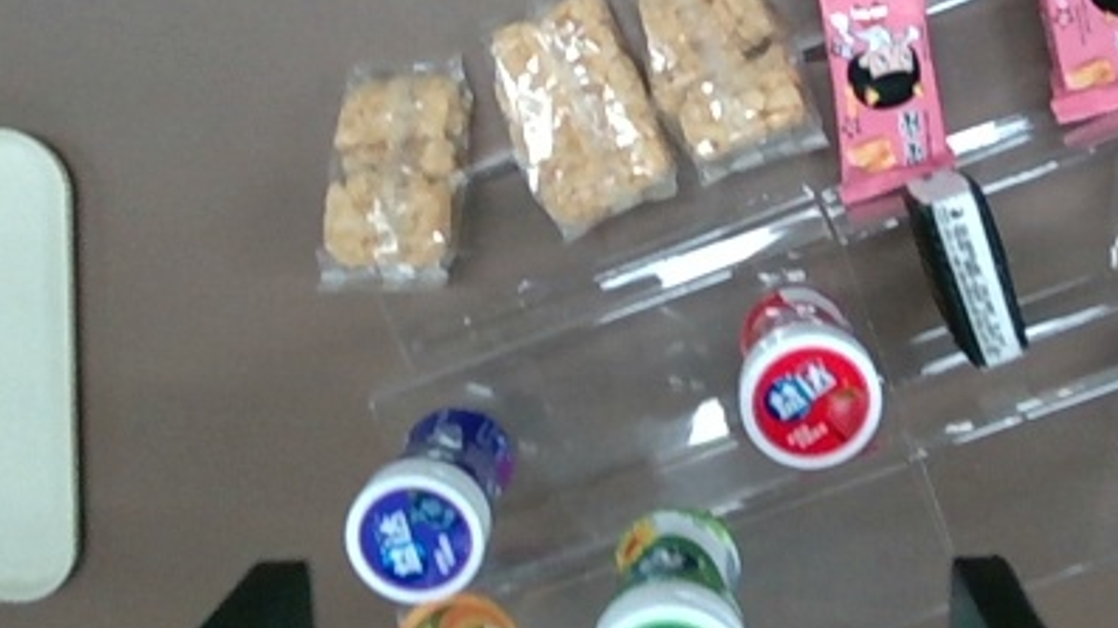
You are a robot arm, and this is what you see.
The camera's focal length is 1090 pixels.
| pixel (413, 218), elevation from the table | 5.2cm. |
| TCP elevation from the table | 42.6cm. |
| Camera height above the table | 57.2cm. |
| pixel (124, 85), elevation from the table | 0.0cm. |
